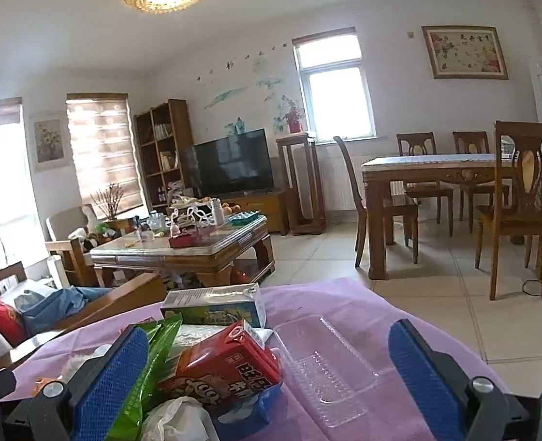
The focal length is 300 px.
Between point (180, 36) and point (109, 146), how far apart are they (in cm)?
185.8

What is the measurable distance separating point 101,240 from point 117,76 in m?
2.733

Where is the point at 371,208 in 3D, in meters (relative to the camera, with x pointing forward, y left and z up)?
(1.918, -0.665, 0.083)

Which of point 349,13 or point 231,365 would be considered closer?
point 231,365

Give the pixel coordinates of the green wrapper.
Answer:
(145, 379)

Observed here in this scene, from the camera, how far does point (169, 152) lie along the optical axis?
4.234 meters

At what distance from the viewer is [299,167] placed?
345.2 centimetres

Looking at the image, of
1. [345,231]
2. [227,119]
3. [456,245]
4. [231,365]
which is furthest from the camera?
[227,119]

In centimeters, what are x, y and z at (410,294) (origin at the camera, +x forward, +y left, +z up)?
(165.1, -85.4, -43.7)

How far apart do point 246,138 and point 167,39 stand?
6.006 ft

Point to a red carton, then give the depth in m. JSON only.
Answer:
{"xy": [223, 365], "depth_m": 0.208}

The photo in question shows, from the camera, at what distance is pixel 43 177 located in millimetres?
2888

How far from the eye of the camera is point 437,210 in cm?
280.9

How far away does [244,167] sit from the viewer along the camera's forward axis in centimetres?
369.3

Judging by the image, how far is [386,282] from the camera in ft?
6.137

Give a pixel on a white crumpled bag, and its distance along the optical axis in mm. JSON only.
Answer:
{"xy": [179, 428], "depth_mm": 164}

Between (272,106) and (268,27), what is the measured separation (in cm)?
114.9

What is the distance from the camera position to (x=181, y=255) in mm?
1780

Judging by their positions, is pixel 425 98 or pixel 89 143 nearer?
pixel 425 98

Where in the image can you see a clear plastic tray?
(324,370)

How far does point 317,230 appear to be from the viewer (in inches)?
128.84
